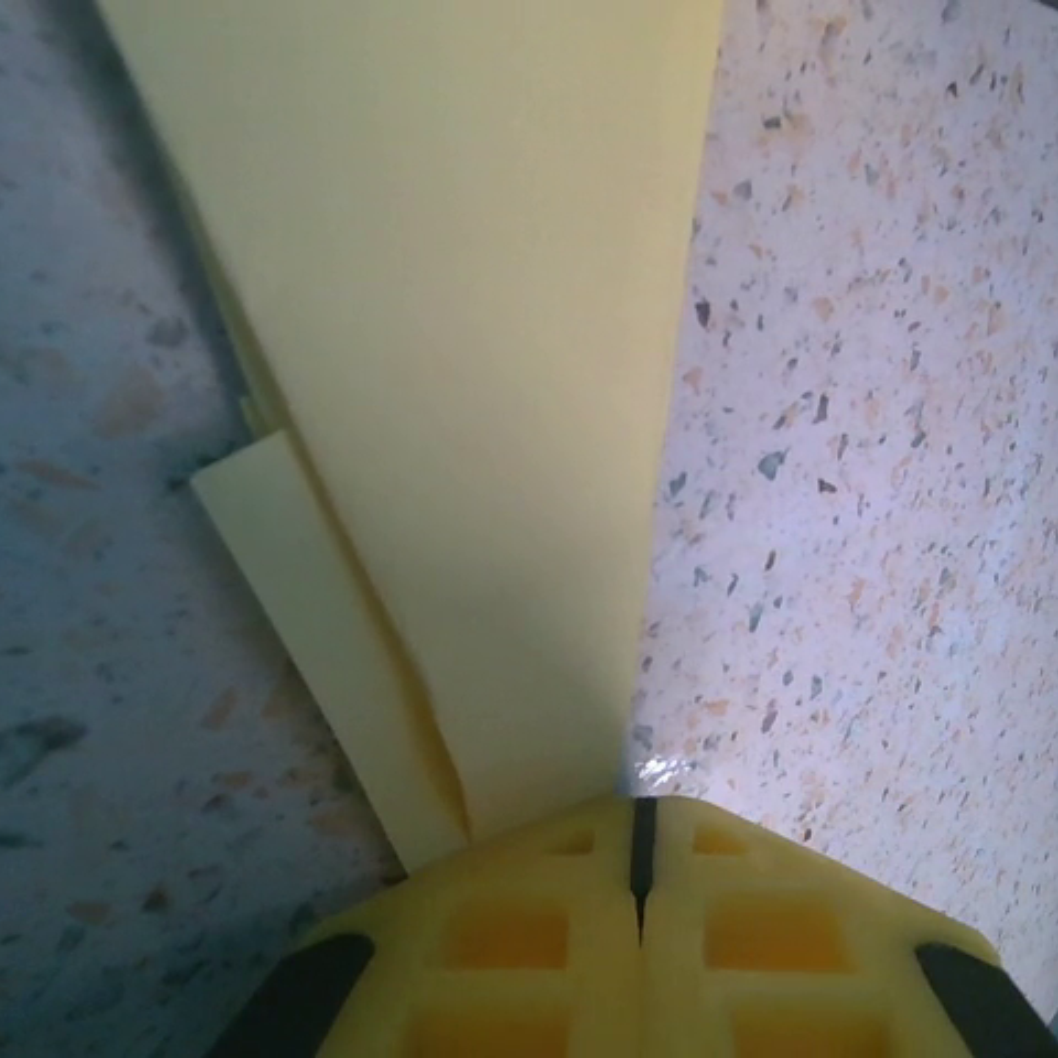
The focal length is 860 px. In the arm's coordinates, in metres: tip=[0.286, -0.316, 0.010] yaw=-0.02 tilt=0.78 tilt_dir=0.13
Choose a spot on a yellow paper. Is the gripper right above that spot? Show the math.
Yellow paper: at (441, 192)
Spot straight below the gripper: (624, 830)
Offset right in the picture ≈ -0.018 m
Offset up in the picture ≈ 0.066 m
Picture right, in the arm's axes = (cos(yaw), sin(yaw)) = (cos(-0.02), sin(-0.02)) = (1.000, -0.020)
Picture up, in the arm's axes = (-sin(yaw), cos(yaw)) = (0.020, 1.000)
Move = offset right · picture right + offset up · picture up = -0.018 · (1.000, -0.020) + 0.066 · (0.020, 1.000) = (-0.017, 0.066) m
New position = tip + move = (0.286, -0.316) + (-0.017, 0.066) = (0.269, -0.250) m
Length of the move = √((-0.017)² + 0.066²) = 0.068 m
Lined up (within 0.02 m)? 0.068 ≥ 0.02, so no
